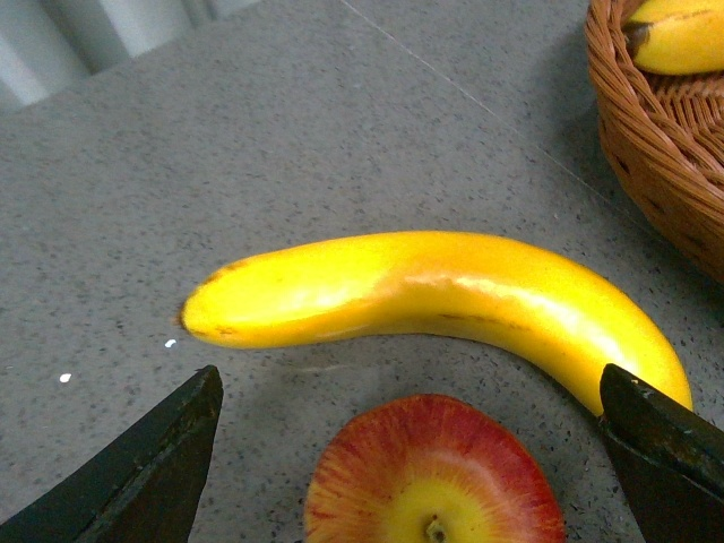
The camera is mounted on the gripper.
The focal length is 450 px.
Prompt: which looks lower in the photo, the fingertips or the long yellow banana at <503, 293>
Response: The fingertips

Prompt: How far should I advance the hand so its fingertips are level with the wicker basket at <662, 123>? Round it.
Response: 0.08 m

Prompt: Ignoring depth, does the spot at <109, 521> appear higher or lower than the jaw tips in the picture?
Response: Lower

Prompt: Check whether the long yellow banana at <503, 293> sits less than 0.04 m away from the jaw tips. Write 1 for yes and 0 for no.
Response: 0

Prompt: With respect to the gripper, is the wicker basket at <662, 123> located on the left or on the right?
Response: Right

